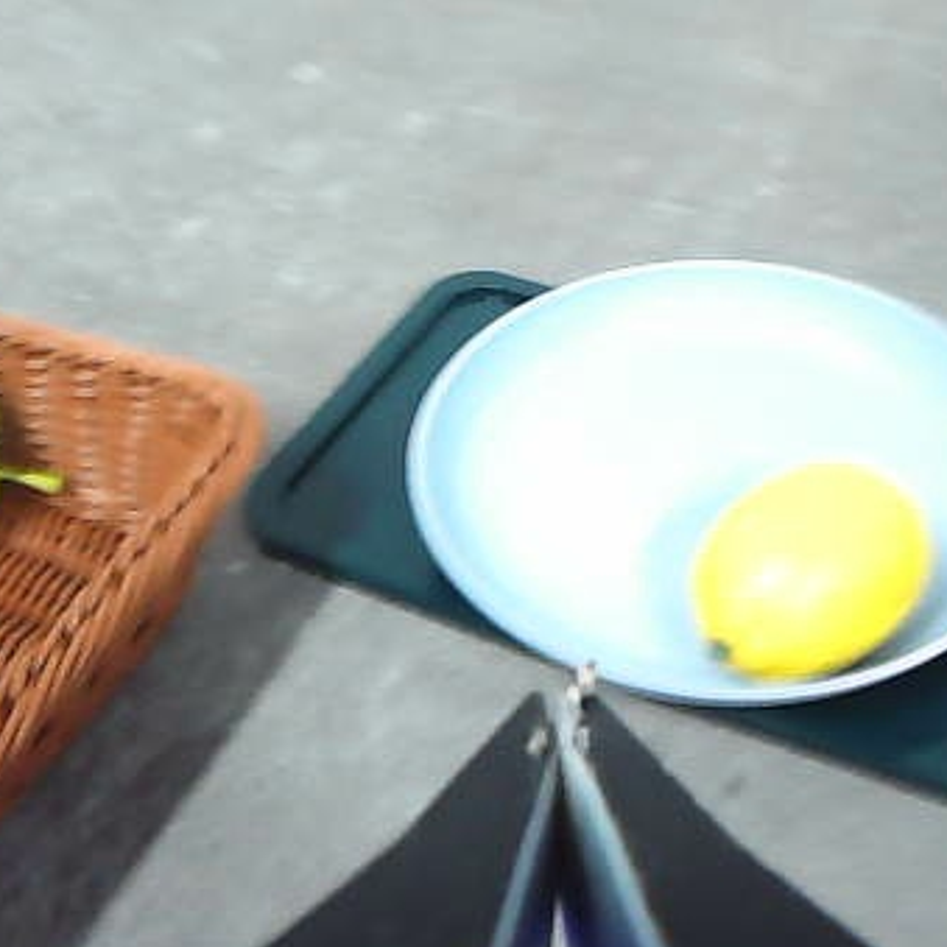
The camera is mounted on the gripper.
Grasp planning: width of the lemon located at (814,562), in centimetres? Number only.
6.9
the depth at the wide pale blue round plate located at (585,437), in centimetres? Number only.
43.3
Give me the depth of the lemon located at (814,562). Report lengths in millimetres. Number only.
333
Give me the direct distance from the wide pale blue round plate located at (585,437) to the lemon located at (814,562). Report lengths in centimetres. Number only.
12.2
